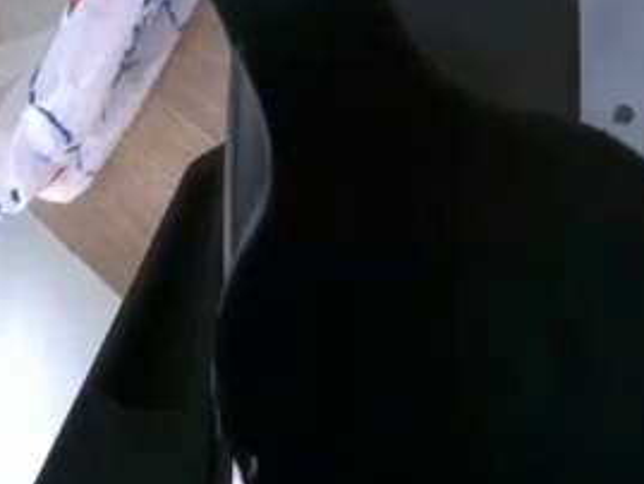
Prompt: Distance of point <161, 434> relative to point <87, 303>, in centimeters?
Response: Approx. 136.9 centimeters

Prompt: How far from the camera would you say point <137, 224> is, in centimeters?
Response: Approx. 30.6 centimeters

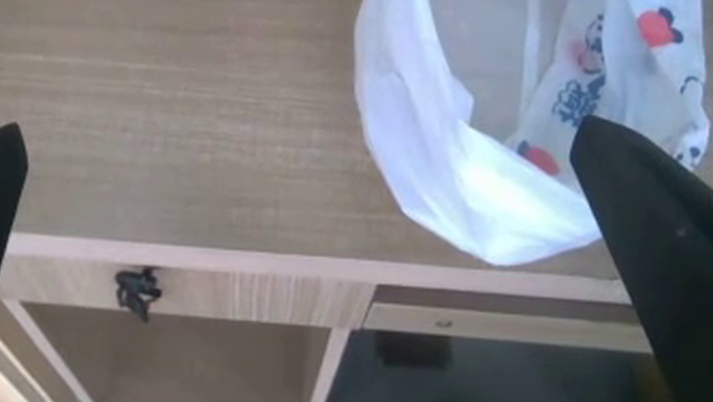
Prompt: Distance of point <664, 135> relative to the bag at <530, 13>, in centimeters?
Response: Approx. 14.4 centimeters

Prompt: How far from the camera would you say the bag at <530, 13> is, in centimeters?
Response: Approx. 50.0 centimeters

